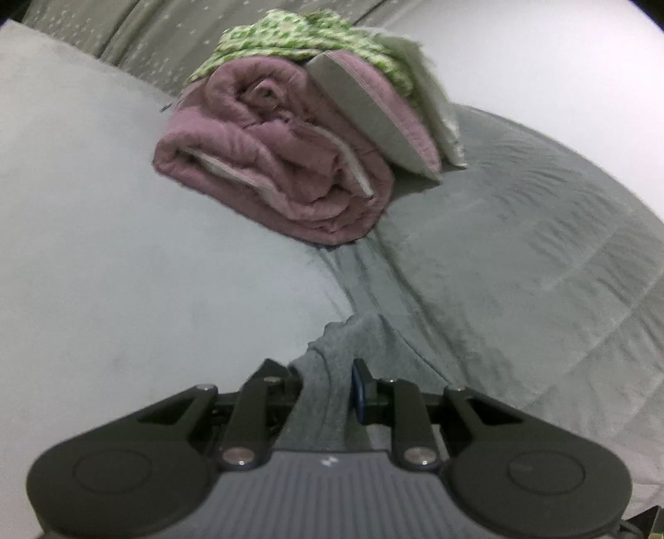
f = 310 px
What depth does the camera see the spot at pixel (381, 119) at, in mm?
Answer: Somewhere near 540 millimeters.
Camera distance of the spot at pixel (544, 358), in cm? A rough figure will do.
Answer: Around 39 centimeters.
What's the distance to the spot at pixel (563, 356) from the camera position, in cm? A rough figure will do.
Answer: Roughly 37 centimeters.
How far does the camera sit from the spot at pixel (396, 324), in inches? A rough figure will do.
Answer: 22 inches, roughly.
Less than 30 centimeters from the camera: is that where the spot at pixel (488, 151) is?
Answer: no
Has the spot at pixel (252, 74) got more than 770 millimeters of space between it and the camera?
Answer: no
